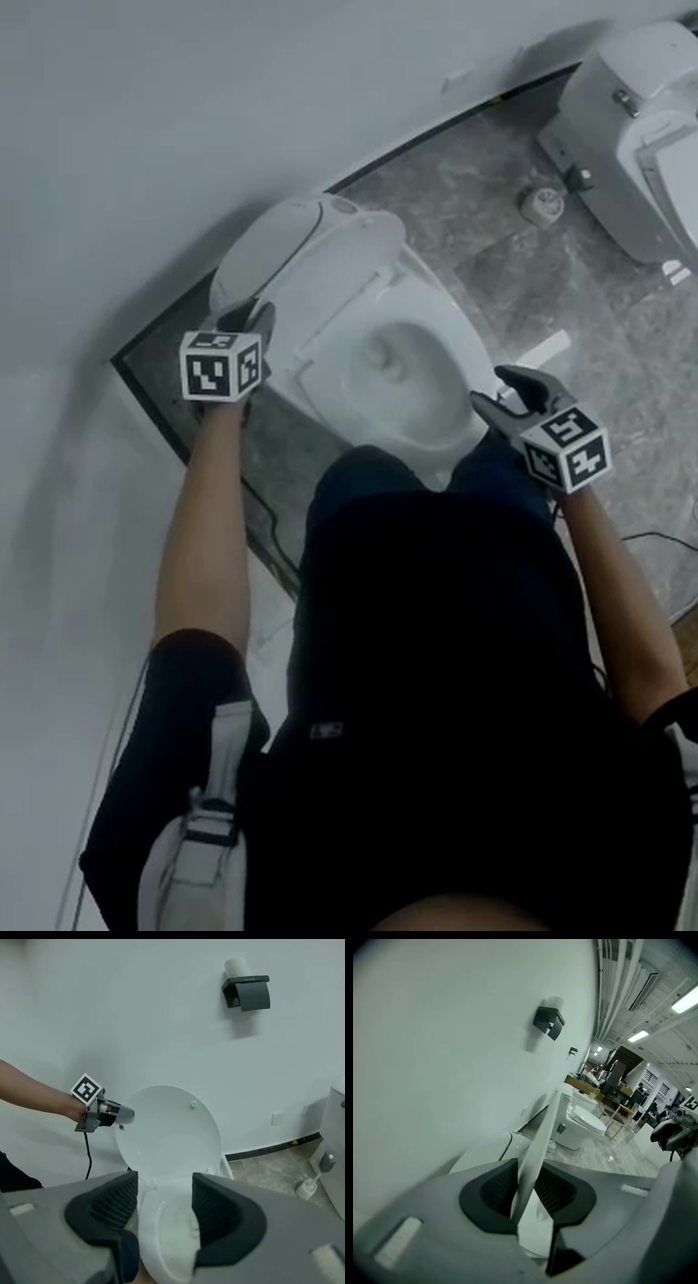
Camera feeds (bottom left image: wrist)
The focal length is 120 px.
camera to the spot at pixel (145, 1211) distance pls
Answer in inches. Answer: The camera is 16.2 inches from the spot at pixel (145, 1211).
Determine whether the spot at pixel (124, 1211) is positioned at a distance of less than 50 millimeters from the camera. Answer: no
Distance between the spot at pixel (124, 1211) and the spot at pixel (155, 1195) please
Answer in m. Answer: That's roughly 0.450 meters.
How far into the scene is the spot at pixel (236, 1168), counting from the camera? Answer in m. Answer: Estimated at 0.886 meters.
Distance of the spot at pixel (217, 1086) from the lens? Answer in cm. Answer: About 64.2 centimeters.
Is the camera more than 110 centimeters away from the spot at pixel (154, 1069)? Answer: no
